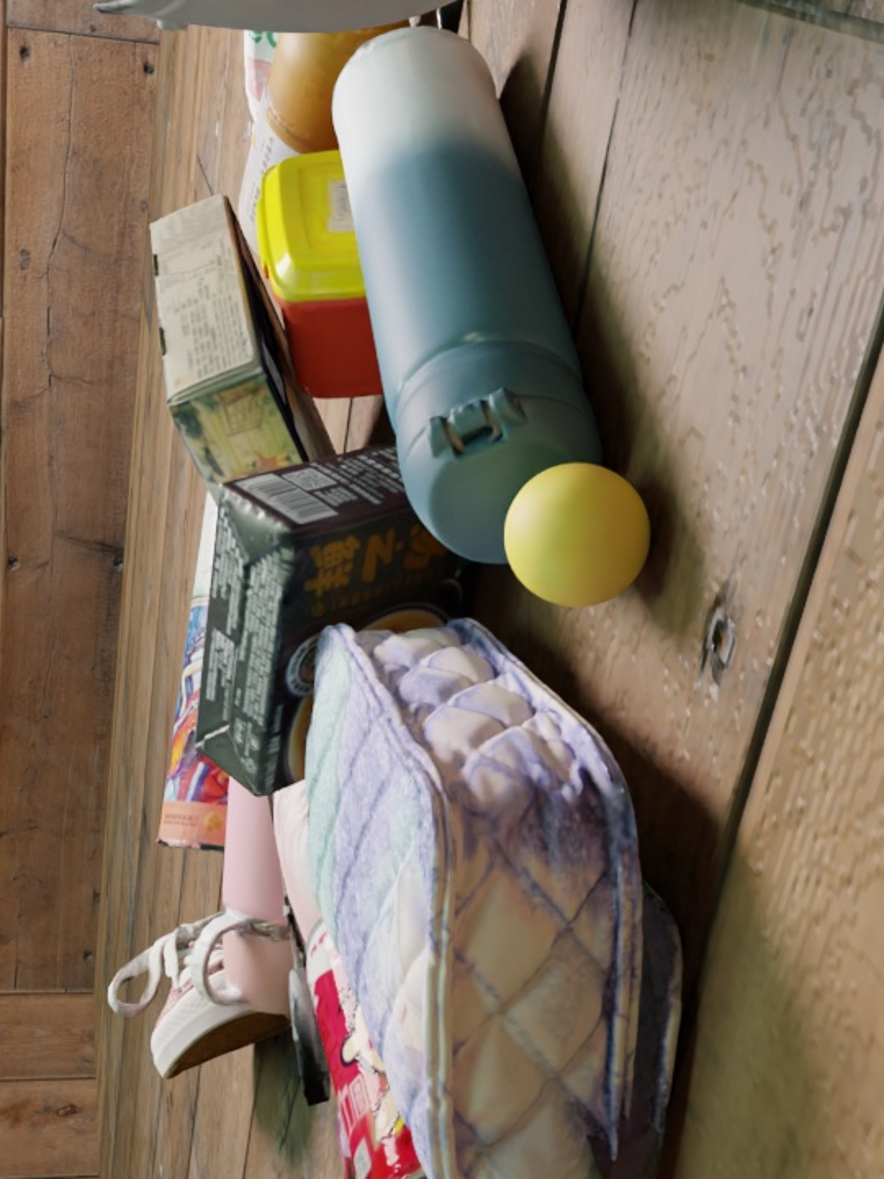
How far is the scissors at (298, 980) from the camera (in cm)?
72.7
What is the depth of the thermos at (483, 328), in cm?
51.0
